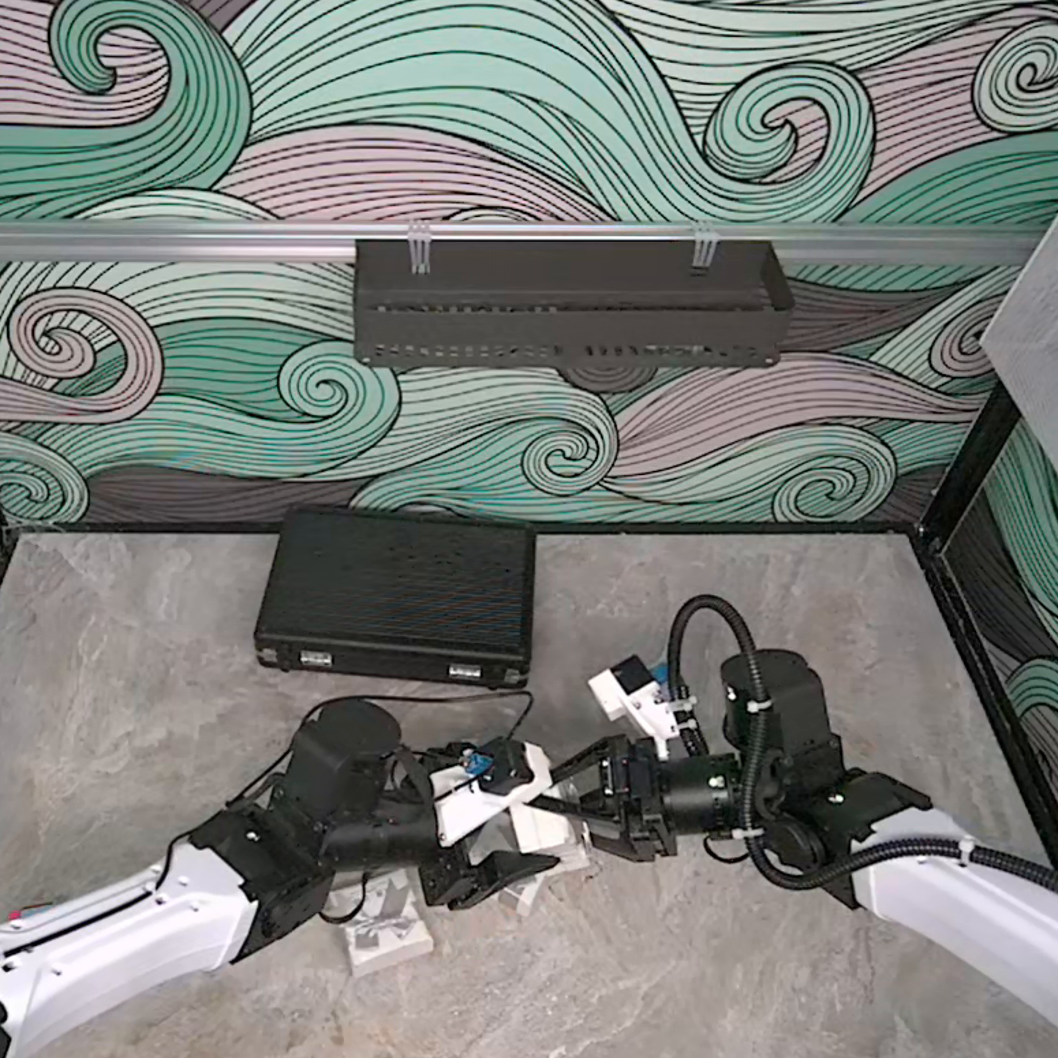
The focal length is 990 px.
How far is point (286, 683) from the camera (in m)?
1.090
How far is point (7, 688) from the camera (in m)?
1.088
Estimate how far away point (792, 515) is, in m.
1.277
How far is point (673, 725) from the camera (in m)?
0.761
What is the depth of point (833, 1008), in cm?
86.4
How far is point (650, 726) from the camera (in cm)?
75.1
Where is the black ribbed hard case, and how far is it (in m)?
(411, 593), 1.167 m
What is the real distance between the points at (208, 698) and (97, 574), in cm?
23.8
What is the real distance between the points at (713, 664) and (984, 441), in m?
0.416
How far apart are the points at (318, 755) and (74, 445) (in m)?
0.720
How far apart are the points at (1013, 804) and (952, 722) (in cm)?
10.2
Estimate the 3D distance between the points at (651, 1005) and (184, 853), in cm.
47.5
